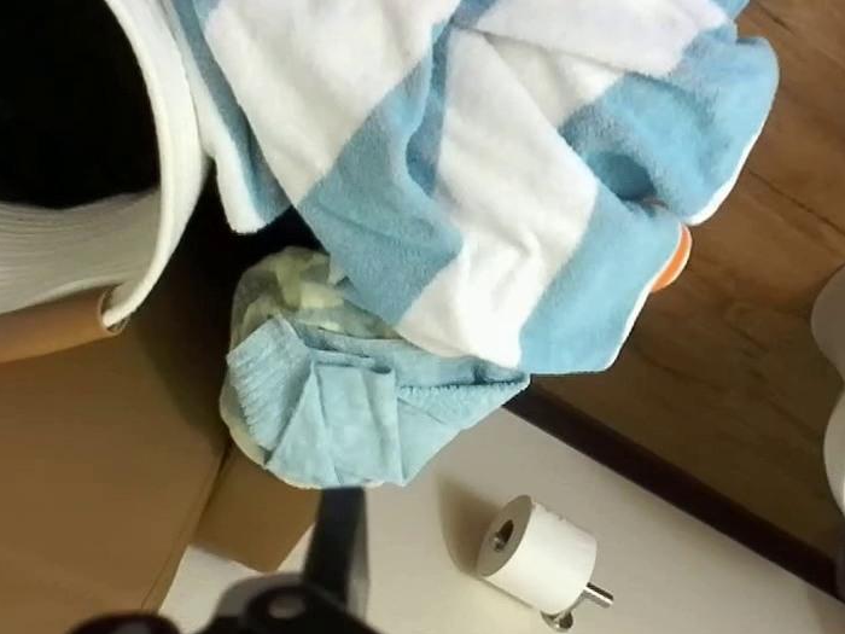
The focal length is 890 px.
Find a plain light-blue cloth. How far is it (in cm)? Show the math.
Pixel: (343, 411)
Edge pixels: (231, 326), (439, 448)
Span in the image = sqrt((439 - 231)**2 + (448 - 326)**2) = 241 px
Physical span ~ 19.7 cm
Depth = focal length * physical span / span in the image = 890 * 19.7 / 241 = 72.8 cm
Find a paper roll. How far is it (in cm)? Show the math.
Pixel: (537, 554)
Edge pixels: (489, 528), (588, 586)
Span in the image = sqrt((588 - 489)**2 + (586 - 528)**2) = 115 px
Physical span ~ 14.4 cm
Depth = focal length * physical span / span in the image = 890 * 14.4 / 115 = 111.4 cm
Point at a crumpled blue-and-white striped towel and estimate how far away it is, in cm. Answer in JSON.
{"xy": [502, 180], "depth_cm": 54.2}
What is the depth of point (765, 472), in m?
1.635
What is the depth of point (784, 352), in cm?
148.7
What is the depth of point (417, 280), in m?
0.594
